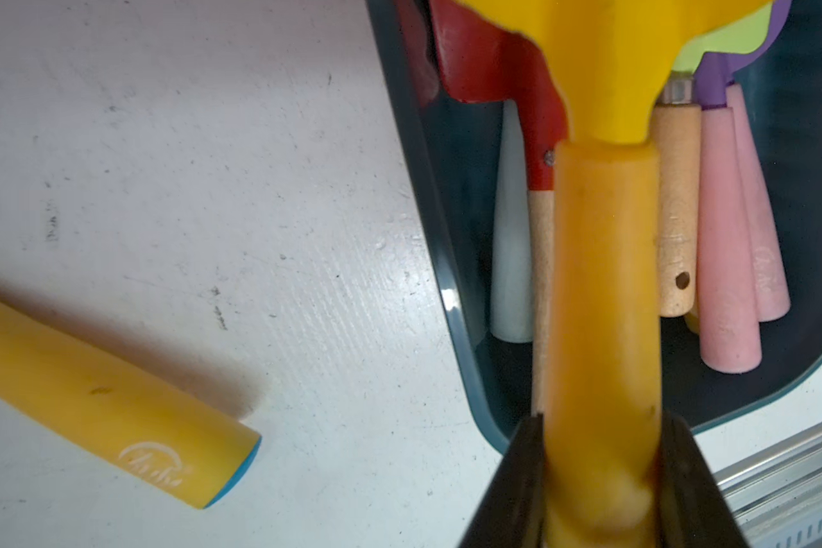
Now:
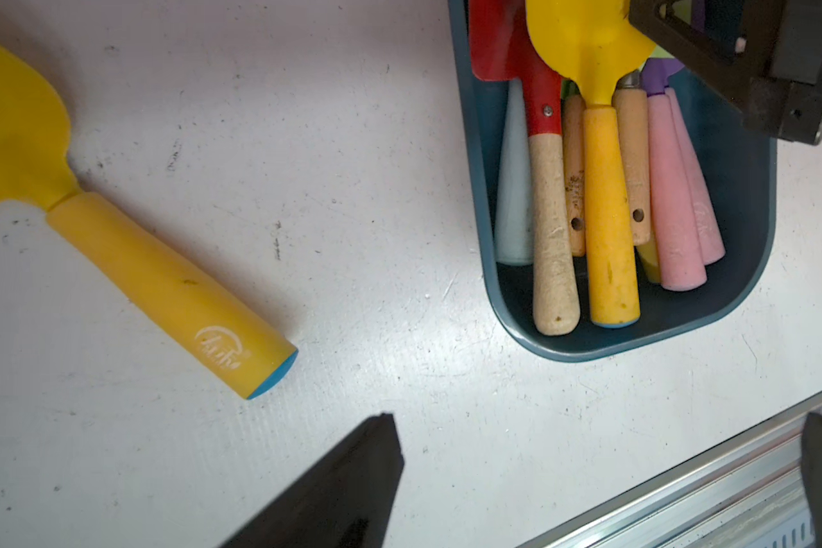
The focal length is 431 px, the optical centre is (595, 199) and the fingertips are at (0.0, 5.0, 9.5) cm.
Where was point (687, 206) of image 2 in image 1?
[746, 265]
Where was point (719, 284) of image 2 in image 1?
[778, 350]
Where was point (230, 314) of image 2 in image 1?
[162, 420]
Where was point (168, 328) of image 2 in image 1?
[84, 445]
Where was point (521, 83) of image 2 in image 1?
[517, 107]
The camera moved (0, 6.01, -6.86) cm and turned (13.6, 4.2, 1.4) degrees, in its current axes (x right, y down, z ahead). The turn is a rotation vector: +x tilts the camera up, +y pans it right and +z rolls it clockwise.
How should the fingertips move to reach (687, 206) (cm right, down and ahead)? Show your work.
In image 1: (746, 265)
Lens distortion: small
Corrected for the turn = (746, 265) rotated by (-13.6, -4.2, -1.4) degrees = (723, 369)
Disparity in y = 369 − 206 = 163 px
Pixels from centre = 369 − 199 = 170 px
Depth = (focal length × move down − pixels from centre × move ahead) ÷ disparity = (431 × 6.01 − 170 × (-6.86)) ÷ 163 = (2590.31 − (-1166.2)) ÷ 163 = 3756.51 ÷ 163 = 23.0 cm
Right of the camera = (x − centre x) × depth ÷ focal length = (687 − 595) × 23.0 ÷ 431 = 4.9 cm
Down from the camera = (y − centre y) × depth ÷ focal length = (206 − 199) × 23.0 ÷ 431 = 0.4 cm
From the fingertips = (right, down, depth) − fingertips = (4.9, 0.4, 23.0) − (0.0, 5.0, 9.5) = (4.9, -4.6, 13.5) cm
Between the fingers? no
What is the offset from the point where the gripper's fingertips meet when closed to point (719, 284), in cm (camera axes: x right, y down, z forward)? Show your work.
In image 1: (778, 350)
Lens distortion: small
Corrected for the turn = (778, 350) rotated by (-13.6, -4.2, -1.4) degrees = (766, 466)
Disparity in y = 466 − 284 = 182 px
Pixels from centre = 466 − 199 = 267 px
Depth = (focal length × move down − pixels from centre × move ahead) ÷ disparity = (431 × 6.01 − 267 × (-6.86)) ÷ 182 = (2590.31 − (-1831.62)) ÷ 182 = 4421.93 ÷ 182 = 24.3 cm
Right of the camera ≈ 6.9 cm
Down from the camera ≈ 4.5 cm
From the fingertips = (right, down, depth) − fingertips = (6.9, 4.5, 24.3) − (0.0, 5.0, 9.5) = (6.9, -0.5, 14.8) cm
Between the fingers? no
